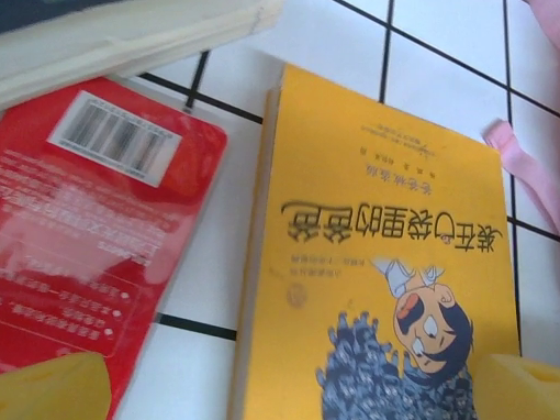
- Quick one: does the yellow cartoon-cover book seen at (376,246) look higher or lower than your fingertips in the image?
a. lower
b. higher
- b.
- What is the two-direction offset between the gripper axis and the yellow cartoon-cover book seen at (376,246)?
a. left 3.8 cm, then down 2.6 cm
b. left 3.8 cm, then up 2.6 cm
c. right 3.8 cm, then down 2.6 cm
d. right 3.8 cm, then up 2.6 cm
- c.
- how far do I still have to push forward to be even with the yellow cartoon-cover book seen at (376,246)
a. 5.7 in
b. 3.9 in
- b.
